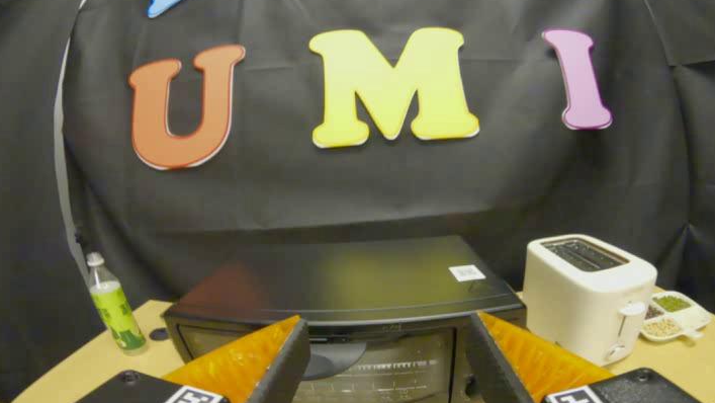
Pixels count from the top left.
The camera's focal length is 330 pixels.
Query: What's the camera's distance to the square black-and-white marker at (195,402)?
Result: 0.066 metres.
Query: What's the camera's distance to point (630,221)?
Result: 0.652 metres.
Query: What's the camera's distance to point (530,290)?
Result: 0.430 metres.
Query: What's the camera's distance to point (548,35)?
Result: 0.621 metres.
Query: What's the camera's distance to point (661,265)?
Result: 0.651 metres.
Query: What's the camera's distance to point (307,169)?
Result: 0.656 metres.
